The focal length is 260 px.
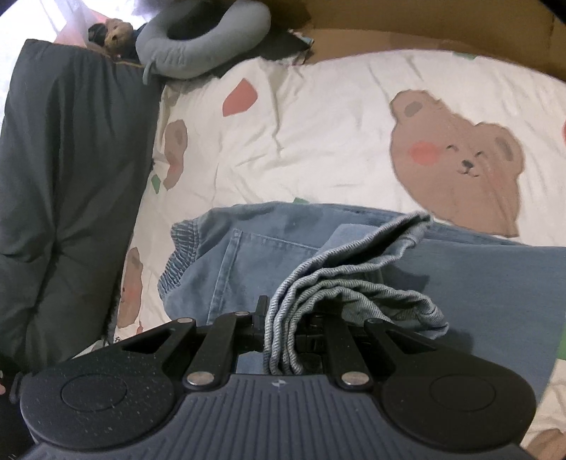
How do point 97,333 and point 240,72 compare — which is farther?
point 97,333

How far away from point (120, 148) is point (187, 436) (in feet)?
1.938

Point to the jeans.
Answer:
[339,280]

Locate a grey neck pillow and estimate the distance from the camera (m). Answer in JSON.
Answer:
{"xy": [197, 41], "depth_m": 0.367}

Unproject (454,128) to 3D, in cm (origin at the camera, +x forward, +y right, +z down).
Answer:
(27.1, 22.3, -15.1)

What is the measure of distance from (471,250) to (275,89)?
38.1 centimetres

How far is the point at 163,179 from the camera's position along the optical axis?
50.9 cm

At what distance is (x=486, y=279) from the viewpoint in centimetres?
22.2

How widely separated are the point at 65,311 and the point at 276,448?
0.706m

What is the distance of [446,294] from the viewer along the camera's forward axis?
0.241m

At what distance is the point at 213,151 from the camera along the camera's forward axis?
1.422 ft

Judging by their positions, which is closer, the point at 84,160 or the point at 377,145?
the point at 377,145

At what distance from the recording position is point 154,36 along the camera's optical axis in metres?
0.367

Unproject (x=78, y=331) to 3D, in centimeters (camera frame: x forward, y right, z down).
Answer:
(49.9, -54.2, 23.1)

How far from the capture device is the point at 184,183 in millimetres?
467

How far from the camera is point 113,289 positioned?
0.568 meters

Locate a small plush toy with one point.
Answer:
(113,31)

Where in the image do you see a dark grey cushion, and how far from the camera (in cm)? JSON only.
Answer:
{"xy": [63, 197], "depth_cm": 40.6}

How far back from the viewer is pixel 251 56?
416 mm

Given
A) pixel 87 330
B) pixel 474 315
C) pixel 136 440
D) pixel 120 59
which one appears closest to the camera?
pixel 136 440

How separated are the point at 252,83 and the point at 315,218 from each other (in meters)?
0.275
